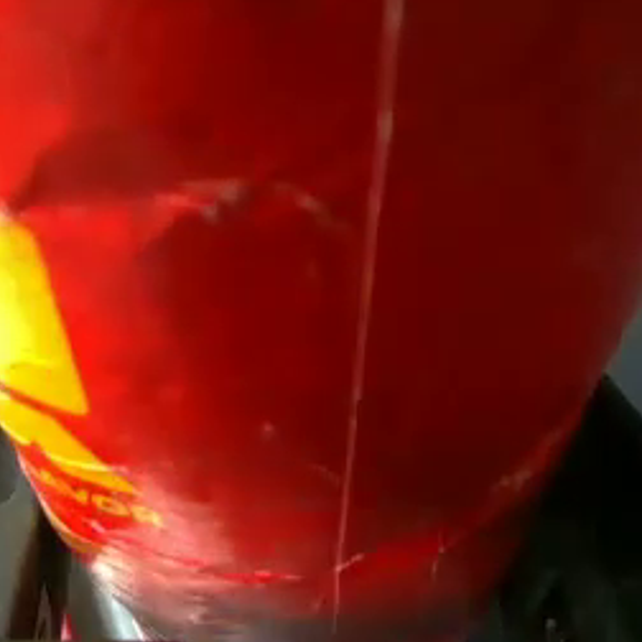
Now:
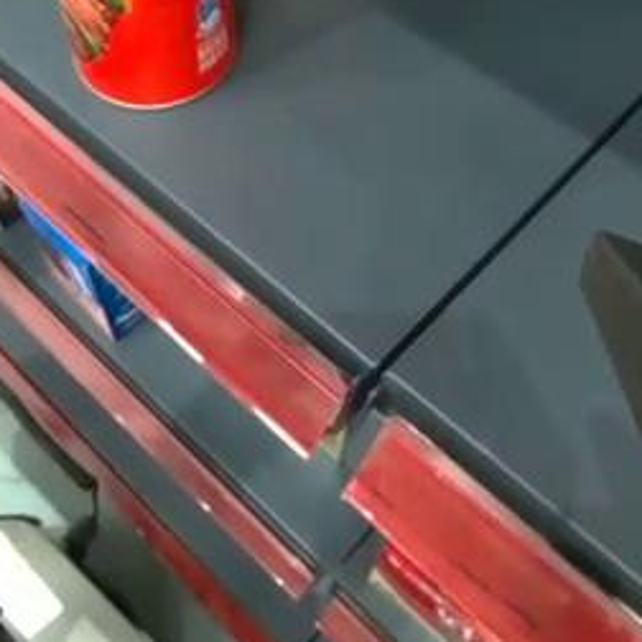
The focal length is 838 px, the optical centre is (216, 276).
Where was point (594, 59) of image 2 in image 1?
out of view
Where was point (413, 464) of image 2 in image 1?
out of view
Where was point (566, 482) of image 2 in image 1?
out of view
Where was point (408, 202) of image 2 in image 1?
out of view
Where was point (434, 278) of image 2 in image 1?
out of view
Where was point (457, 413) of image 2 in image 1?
out of view
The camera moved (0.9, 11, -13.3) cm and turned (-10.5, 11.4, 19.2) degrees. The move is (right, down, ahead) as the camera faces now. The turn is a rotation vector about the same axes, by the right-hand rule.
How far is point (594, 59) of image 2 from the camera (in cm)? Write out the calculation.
In image 1: out of view, so can't triangulate
Depth by eye ≈ 31.5 cm
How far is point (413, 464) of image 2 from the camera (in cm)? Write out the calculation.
In image 1: out of view, so can't triangulate
Depth by eye ≈ 25.7 cm
